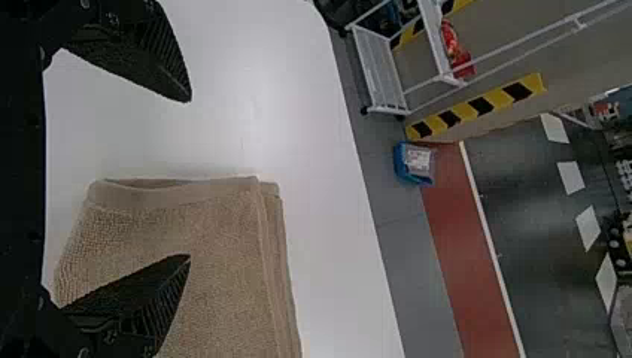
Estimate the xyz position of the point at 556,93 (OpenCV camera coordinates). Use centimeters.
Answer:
(131.6, -46.2, 174.7)

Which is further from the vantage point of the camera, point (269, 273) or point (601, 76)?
point (601, 76)

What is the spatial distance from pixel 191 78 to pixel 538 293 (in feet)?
12.761

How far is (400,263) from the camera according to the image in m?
1.759

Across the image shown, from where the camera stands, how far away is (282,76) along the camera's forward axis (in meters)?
0.378

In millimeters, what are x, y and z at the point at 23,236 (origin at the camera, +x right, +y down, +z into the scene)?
(-81, 16, 88)

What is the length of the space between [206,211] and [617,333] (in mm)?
6964

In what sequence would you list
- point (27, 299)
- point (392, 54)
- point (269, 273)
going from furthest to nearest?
point (392, 54) → point (269, 273) → point (27, 299)

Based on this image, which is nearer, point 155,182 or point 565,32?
point 155,182

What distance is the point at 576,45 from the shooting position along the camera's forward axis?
150.1 cm

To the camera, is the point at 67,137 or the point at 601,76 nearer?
the point at 67,137

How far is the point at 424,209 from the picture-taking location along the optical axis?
81.99 inches

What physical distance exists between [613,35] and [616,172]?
39.237 ft

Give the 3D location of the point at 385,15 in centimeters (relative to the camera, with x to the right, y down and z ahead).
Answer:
(48.6, -113.8, 225.6)

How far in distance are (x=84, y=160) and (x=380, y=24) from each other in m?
2.409

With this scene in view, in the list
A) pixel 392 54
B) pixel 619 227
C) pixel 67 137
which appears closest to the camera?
pixel 67 137

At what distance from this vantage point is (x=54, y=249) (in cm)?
20.2

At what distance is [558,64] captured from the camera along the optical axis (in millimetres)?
1557

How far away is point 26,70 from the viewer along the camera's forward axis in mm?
91

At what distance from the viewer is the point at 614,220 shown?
800.9 centimetres

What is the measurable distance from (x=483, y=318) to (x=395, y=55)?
75.46 inches

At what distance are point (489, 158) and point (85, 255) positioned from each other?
3562mm

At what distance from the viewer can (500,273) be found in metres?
2.637
